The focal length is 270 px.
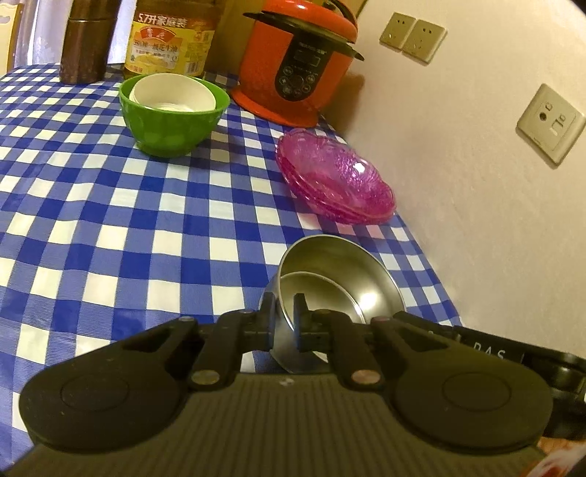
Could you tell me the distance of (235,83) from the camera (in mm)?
573

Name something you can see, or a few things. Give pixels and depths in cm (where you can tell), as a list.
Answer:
- white bowl [172, 91]: 33.0 cm
- red pressure cooker [296, 62]: 40.6 cm
- brown canister [84, 40]
- large oil bottle [168, 37]: 33.4 cm
- wall [457, 146]: 34.5 cm
- steel bowl [340, 279]: 23.0 cm

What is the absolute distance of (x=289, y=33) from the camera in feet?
1.219

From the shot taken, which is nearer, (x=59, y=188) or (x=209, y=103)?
(x=59, y=188)

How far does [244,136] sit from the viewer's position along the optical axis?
42.5 cm

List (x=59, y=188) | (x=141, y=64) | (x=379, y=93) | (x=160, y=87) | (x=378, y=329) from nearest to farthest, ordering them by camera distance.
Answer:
(x=378, y=329), (x=59, y=188), (x=160, y=87), (x=141, y=64), (x=379, y=93)

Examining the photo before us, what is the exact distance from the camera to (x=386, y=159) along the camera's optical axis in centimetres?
48.2

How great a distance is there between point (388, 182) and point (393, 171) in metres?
0.022

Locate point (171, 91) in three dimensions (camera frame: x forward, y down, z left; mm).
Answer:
(328, -200, 164)

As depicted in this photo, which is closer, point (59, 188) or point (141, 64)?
point (59, 188)

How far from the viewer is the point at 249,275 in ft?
0.807

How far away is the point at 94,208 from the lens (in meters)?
0.220

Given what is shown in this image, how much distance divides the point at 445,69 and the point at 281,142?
1.054ft

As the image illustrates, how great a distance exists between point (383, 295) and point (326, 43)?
1.354ft

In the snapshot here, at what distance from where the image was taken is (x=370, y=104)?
0.520m

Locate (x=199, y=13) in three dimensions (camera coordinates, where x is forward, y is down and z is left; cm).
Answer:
(32.7, -36.2, 14.3)

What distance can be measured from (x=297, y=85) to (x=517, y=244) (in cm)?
43.2

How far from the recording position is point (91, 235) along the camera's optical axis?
201 mm
